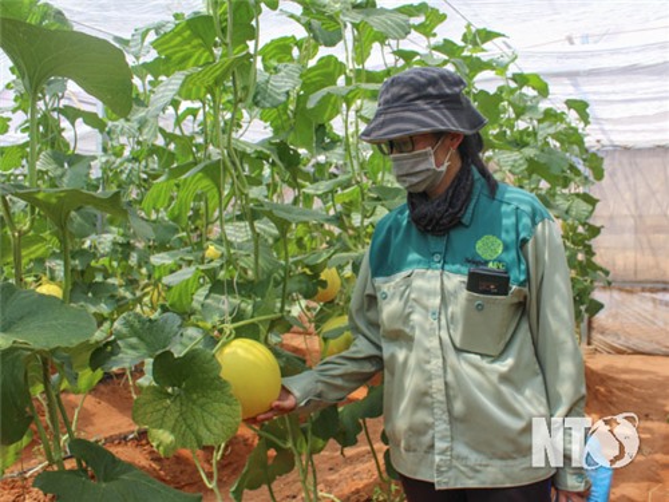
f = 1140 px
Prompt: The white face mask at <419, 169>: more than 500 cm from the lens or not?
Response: No.

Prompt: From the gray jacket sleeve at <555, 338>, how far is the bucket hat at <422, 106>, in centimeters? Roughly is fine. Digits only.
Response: 56

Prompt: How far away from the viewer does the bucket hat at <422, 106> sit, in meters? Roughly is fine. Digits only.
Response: 2.43

